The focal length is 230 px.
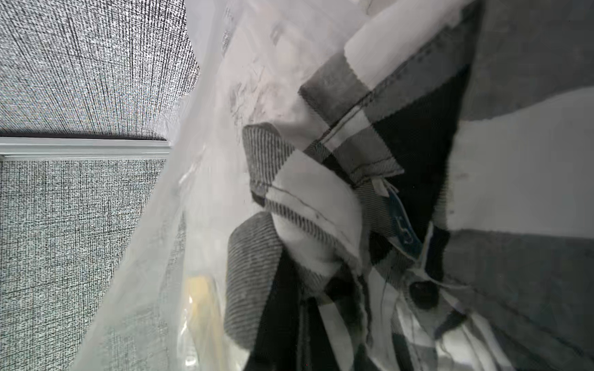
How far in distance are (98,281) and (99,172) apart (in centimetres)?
24.3

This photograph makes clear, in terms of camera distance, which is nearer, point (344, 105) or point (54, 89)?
point (344, 105)

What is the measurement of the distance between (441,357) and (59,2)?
44.5 centimetres

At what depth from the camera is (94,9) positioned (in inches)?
10.27

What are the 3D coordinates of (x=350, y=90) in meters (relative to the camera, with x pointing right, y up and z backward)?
(0.020, 0.033, -0.084)

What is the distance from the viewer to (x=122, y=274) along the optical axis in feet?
1.796

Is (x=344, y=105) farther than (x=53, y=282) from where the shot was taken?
No

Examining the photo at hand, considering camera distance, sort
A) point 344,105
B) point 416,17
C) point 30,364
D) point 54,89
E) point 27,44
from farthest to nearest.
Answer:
point 30,364, point 54,89, point 27,44, point 344,105, point 416,17

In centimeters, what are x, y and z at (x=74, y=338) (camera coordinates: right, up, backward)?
(-48.0, -30.8, -49.6)

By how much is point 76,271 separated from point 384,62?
723 mm

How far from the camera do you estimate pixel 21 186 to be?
0.485 meters

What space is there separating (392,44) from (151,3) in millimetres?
327

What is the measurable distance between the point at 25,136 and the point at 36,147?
0.133 feet

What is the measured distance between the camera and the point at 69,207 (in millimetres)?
525

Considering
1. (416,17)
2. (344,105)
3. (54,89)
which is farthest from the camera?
(54,89)

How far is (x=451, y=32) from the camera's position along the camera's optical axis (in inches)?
2.36

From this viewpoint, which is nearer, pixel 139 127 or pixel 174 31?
pixel 174 31

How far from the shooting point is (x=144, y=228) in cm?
57.5

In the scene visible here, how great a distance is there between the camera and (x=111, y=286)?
1.775 ft

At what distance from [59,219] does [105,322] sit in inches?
9.51

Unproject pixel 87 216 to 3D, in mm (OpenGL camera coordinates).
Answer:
(-503, -68, -541)

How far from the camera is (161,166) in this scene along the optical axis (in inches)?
25.07

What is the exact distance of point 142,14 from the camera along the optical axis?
27.4 cm
